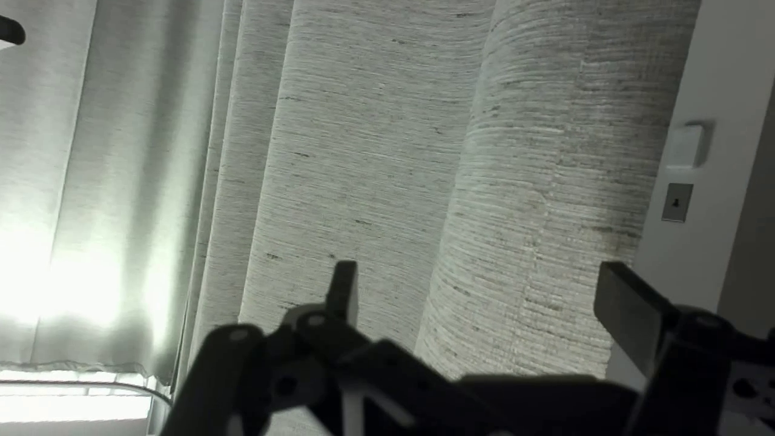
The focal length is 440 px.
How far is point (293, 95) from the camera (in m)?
0.355
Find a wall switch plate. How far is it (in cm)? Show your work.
Location: (679, 189)
Edges: (672, 221), (681, 183)
Size in pixels = √((681 − 672)² + (221 − 183)²) = 39 px
Actual size ≈ 10.0 cm
Depth = focal length × actual size / size in pixels = 440 × 10.0 / 39 = 112.8 cm
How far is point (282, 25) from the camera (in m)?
0.432
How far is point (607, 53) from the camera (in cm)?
17.6
